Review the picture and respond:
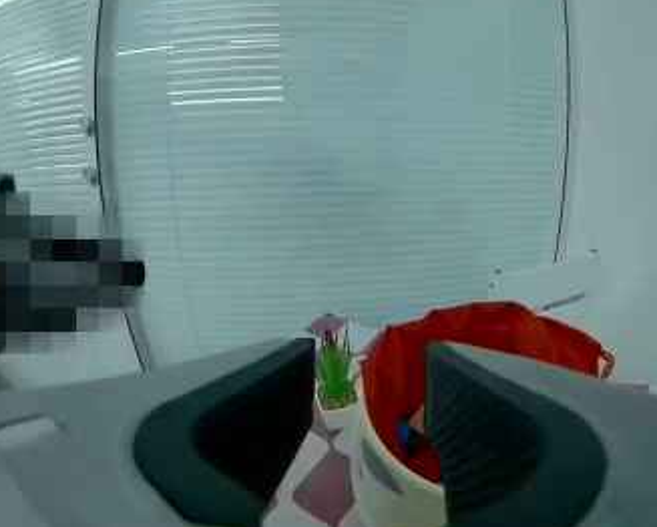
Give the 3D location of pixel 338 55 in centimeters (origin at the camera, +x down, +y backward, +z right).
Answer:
(-40.9, -51.0, 1.0)

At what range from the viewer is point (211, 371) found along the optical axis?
75 millimetres

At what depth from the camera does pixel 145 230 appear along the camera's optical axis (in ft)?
2.093

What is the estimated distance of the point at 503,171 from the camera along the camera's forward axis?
1.964ft

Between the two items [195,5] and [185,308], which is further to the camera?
[185,308]

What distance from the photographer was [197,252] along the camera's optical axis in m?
0.658

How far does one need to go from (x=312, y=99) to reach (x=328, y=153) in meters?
0.115

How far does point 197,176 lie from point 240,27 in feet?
1.040

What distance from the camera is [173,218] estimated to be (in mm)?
629

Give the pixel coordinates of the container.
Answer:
(396, 501)

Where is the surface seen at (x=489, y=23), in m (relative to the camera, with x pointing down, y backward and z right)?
(-0.516, -0.468, 0.346)

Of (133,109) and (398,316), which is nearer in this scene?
(133,109)

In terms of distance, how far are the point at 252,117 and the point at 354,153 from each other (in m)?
0.221

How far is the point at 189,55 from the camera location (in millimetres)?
503

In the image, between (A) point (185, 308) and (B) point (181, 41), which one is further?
(A) point (185, 308)

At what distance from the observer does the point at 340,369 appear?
1.298 ft

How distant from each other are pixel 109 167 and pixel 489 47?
2.898 ft

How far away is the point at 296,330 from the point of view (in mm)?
730
